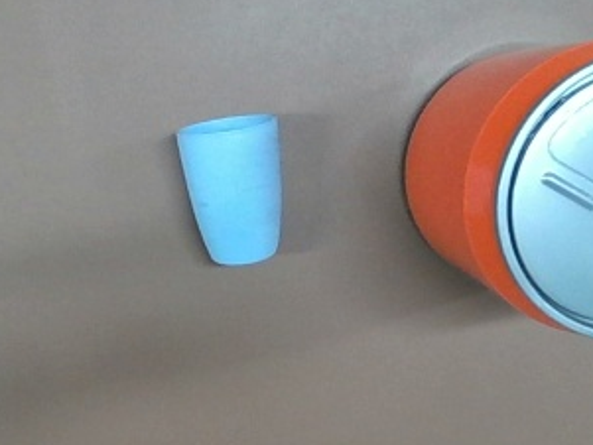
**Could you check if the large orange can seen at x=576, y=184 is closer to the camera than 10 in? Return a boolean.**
False

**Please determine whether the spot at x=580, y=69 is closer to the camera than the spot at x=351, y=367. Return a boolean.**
True

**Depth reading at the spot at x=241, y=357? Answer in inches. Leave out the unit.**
25.5

